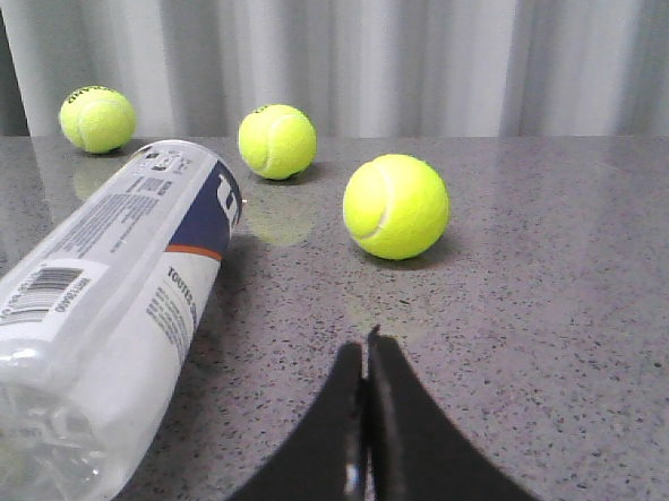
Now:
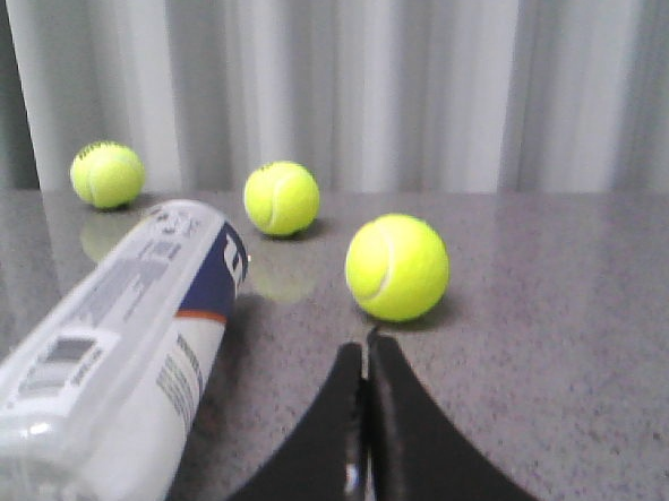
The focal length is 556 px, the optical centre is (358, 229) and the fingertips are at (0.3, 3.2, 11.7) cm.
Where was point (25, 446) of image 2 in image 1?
[8, 371]
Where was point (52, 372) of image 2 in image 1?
[36, 299]
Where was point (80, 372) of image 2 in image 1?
[66, 300]
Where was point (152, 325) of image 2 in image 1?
[141, 257]
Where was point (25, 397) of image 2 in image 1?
[7, 323]
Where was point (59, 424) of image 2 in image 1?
[43, 350]
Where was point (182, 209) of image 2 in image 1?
[173, 148]
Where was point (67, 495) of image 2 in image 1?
[56, 418]
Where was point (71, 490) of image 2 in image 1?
[60, 413]
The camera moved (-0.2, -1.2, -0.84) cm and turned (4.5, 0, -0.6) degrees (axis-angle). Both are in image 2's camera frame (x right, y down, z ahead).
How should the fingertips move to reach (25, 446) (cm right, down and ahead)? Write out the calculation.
In image 1: (8, 371)
Lens distortion: small
Corrected for the turn = (8, 371) rotated by (-4.5, 0, 0.6) degrees = (-2, 415)
Shift in y = 415 - 446 = -31 px
Pixels from centre = 415 - 229 = 186 px
Depth = (focal length × move down - pixels from centre × move ahead) / shift = (556 × (-1.2) - 186 × (-0.84)) / (-31) = (-667.2 - (-156.24)) / (-31) = -510.96 / (-31) = 16.5 cm
Right of the camera = (x - centre x) × depth / focal length = (25 - 358) × 16.5 / 556 = -9.9 cm
Down from the camera = (y - centre y) × depth / focal length = (446 - 229) × 16.5 / 556 = 6.4 cm
From the fingertips = (right, down, depth) - fingertips = (-9.9, 6.4, 16.5) - (0.3, 3.2, 11.7) = (-10.2, 3.2, 4.8) cm
Is that point where the fingertips would close? no
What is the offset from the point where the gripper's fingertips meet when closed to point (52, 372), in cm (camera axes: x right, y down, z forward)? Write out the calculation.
In image 1: (36, 299)
Lens distortion: small
Corrected for the turn = (36, 299) rotated by (-4.5, 0, 0.6) degrees = (31, 340)
Shift in y = 340 - 372 = -32 px
Pixels from centre = 340 - 229 = 111 px
Depth = (focal length × move down - pixels from centre × move ahead) / shift = (556 × (-1.2) - 111 × (-0.84)) / (-32) = (-667.2 - (-93.24)) / (-32) = -573.96 / (-32) = 17.9 cm
Right of the camera ≈ -9.7 cm
Down from the camera ≈ 4.6 cm
From the fingertips = (right, down, depth) - fingertips = (-9.7, 4.6, 17.9) - (0.3, 3.2, 11.7) = (-10.0, 1.4, 6.2) cm
Is that point where the fingertips would close? no
